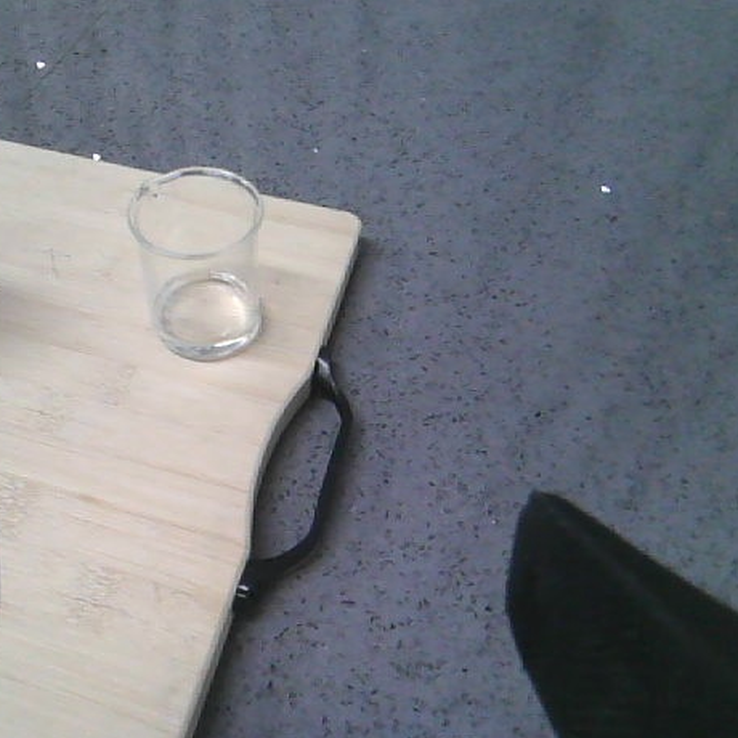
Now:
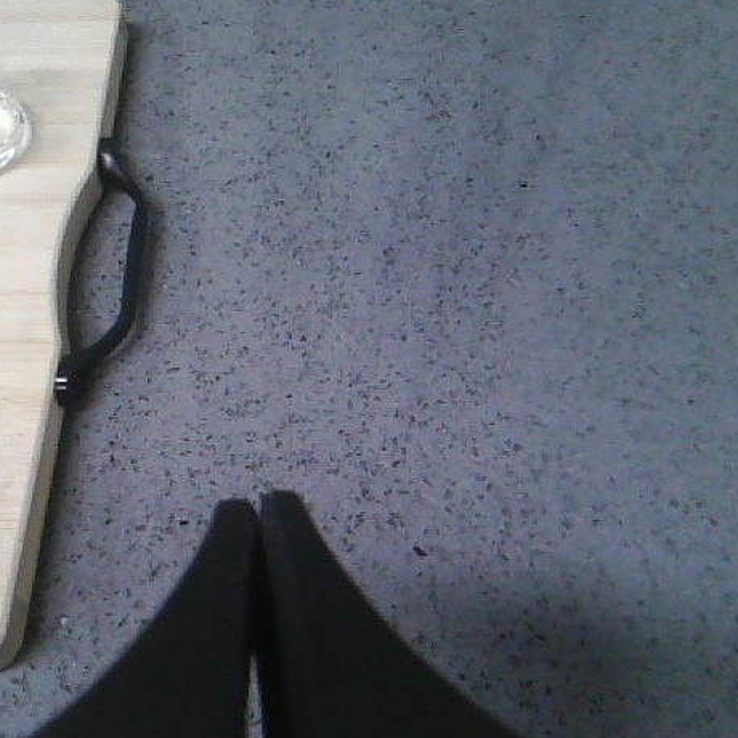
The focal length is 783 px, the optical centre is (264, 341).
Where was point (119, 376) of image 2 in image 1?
[292, 593]
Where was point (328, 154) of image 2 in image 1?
[537, 414]
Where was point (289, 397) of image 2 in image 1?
[465, 671]
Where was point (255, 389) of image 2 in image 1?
[430, 651]
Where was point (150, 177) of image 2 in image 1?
[355, 391]
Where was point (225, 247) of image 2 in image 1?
[419, 484]
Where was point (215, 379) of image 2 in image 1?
[390, 627]
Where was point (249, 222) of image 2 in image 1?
[447, 463]
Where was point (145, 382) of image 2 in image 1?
[317, 608]
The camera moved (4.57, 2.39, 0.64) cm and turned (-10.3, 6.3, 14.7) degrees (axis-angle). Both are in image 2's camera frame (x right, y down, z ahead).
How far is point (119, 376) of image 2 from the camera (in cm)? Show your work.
In image 1: (292, 593)
Lens distortion: small
With the camera's turn undone = (292, 593) rotated by (10.3, -6.3, -14.7) degrees = (250, 442)
Parallax in x = 250 - 119 = 131 px
Pixels from centre = 250 - 264 = -14 px
Depth = (focal length * move right - pixels from centre * move ahead) / parallax = (783 * 4.57 - (-14) * 0.64) / 131 = (3578.31 - (-8.96)) / 131 = 3587.27 / 131 = 27.4 cm
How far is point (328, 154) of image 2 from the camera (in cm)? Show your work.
In image 1: (537, 414)
Lens distortion: small
With the camera's turn undone = (537, 414) rotated by (10.3, -6.3, -14.7) degrees = (437, 215)
Parallax in x = 437 - 328 = 109 px
Pixels from centre = 437 - 264 = 173 px
Depth = (focal length * move right - pixels from centre * move ahead) / parallax = (783 * 4.57 - 173 * 0.64) / 109 = (3578.31 - 110.72) / 109 = 3467.59 / 109 = 31.8 cm
